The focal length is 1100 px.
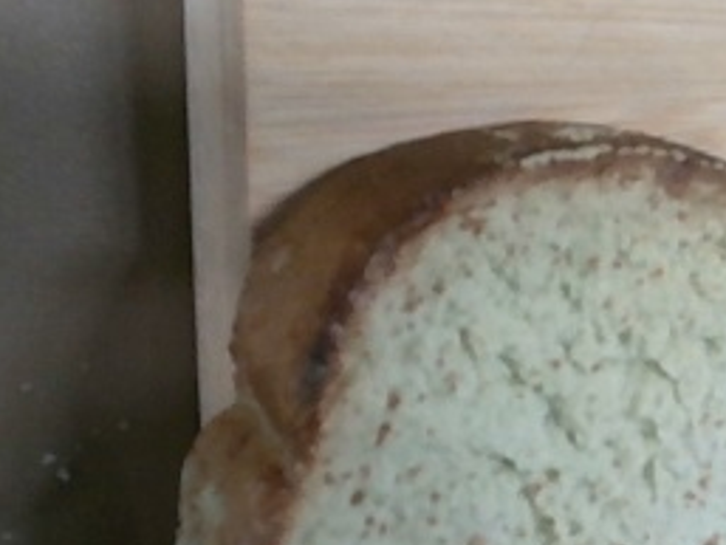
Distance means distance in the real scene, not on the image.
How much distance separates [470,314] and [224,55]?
4.3 cm

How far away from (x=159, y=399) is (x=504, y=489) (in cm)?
4.9

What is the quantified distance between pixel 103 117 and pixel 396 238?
0.133ft

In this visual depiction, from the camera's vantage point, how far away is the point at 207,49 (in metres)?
0.139

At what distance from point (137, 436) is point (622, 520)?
0.234 ft

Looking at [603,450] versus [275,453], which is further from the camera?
[603,450]

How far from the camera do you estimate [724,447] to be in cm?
16.7

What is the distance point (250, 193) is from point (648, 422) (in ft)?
0.219

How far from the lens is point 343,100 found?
0.143 meters

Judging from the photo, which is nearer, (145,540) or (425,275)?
(425,275)

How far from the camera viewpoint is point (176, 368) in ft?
0.508

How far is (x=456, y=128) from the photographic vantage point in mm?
152

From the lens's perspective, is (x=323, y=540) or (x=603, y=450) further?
(x=603, y=450)

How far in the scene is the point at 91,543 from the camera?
0.507 ft

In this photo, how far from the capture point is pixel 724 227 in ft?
0.517

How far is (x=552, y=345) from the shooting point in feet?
0.476

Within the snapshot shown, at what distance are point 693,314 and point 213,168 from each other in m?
0.072

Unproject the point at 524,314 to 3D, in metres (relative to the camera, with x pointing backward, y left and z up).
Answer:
(-0.142, -0.021, -0.006)

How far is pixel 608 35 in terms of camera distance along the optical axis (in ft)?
0.532

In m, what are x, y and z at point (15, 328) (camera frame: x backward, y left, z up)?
(-0.143, 0.043, -0.007)

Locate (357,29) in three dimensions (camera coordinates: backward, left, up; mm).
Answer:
(-142, 0, 30)
